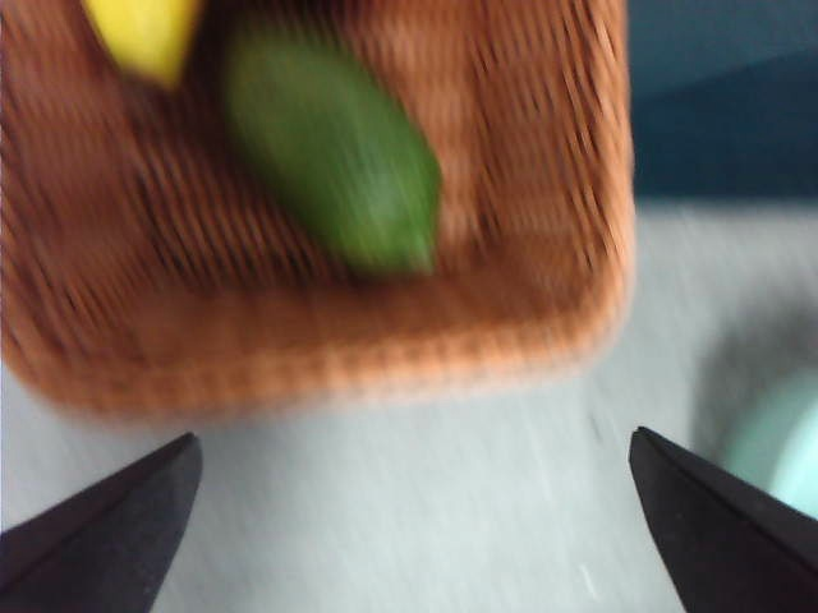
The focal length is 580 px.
Compared with the fingertips, the avocado sits off to the side by 2.6 cm to the left.
Straight-line range from the fingertips to the brown wicker basket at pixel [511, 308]: 9.6 cm.
The scene depth at the avocado is 17.5 cm.
Viewed through the wrist-mounted camera, the avocado is displaced vertically from the gripper's boresight by 5.5 cm up.
